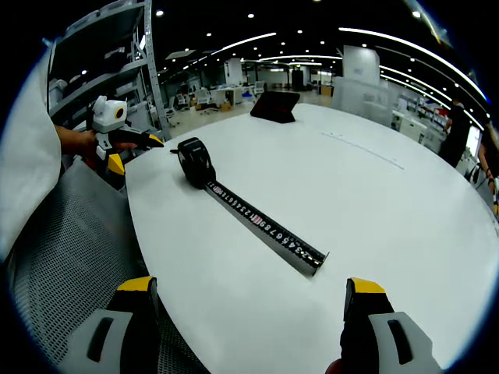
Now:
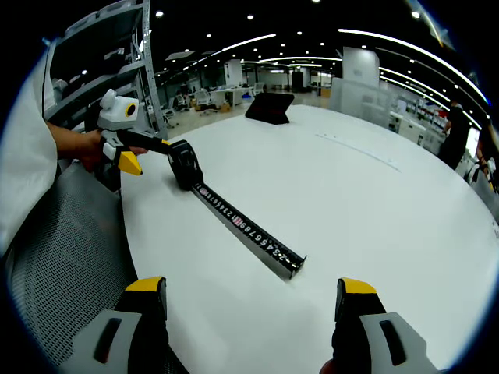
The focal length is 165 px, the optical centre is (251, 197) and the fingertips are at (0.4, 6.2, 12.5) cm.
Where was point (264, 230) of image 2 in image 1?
[285, 228]
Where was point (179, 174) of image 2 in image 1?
[190, 172]
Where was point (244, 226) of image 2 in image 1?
[264, 224]
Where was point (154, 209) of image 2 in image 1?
[164, 207]
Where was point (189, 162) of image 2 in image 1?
[202, 160]
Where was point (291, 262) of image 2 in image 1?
[313, 259]
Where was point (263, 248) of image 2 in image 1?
[285, 246]
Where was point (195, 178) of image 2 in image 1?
[207, 176]
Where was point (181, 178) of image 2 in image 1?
[192, 176]
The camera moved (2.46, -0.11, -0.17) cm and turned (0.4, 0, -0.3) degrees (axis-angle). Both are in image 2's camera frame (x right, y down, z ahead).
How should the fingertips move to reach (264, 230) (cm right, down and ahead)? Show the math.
Match in image 1: (285, 228)
Lens distortion: small
Corrected for the turn = (285, 228) rotated by (-0.4, 0, 0.3) degrees = (285, 229)
Parallax in x = 285 - 264 = 21 px
Pixels from centre = 285 - 251 = 34 px
Depth = (focal length * move right - pixels from centre * move ahead) / parallax = (165 * 2.46 - 34 * (-0.17)) / 21 = (405.9 - (-5.78)) / 21 = 411.68 / 21 = 19.6 cm
Right of the camera = (x - centre x) * depth / focal length = (264 - 251) * 19.6 / 165 = 1.5 cm
Down from the camera = (y - centre y) * depth / focal length = (230 - 197) * 19.6 / 165 = 3.9 cm
From the fingertips = (right, down, depth) - fingertips = (1.5, 3.9, 19.6) - (0.4, 6.2, 12.5) = (1.1, -2.3, 7.1) cm
Between the fingers? no
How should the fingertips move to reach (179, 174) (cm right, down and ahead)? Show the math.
Match in image 1: (190, 172)
Lens distortion: too large to triangulate
Depth ~ 28.7 cm
Right of the camera ~ -13.4 cm
Down from the camera ~ -4.4 cm
From the fingertips = (right, down, depth) - fingertips = (-13.4, -4.4, 28.7) - (0.4, 6.2, 12.5) = (-13.8, -10.6, 16.2) cm
Between the fingers? no
